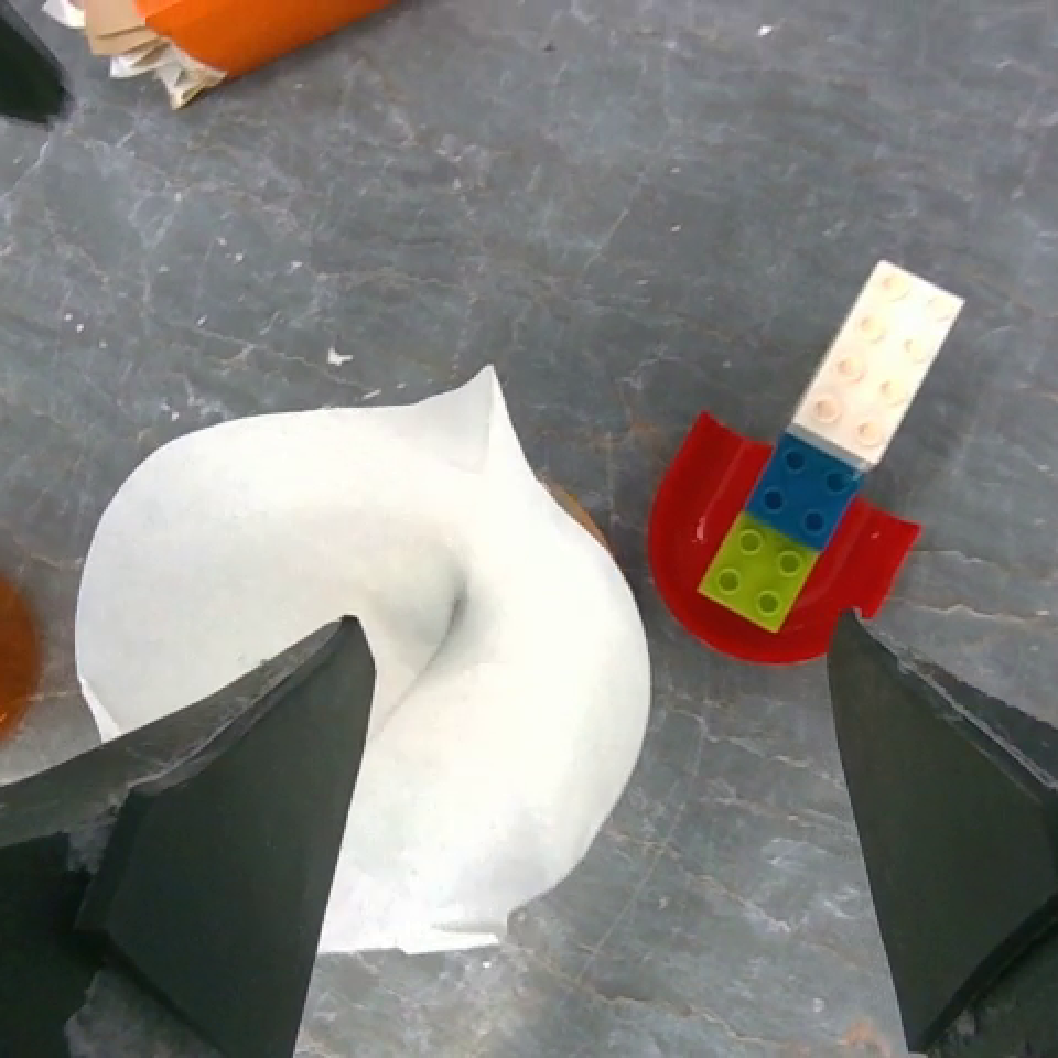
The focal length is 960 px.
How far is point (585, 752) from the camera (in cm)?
17.2
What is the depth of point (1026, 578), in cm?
38.5
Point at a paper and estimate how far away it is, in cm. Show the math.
Position in the image: (298, 519)
Opposite edges: (216, 426), (521, 904)
Apparent size = √((521 - 216)² + (904 - 426)²) = 567 px
True size ≈ 10.4 cm
Distance from the camera = focal length × true size / apparent size = 960 × 10.4 / 567 = 17.6 cm
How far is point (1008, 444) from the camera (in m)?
0.390
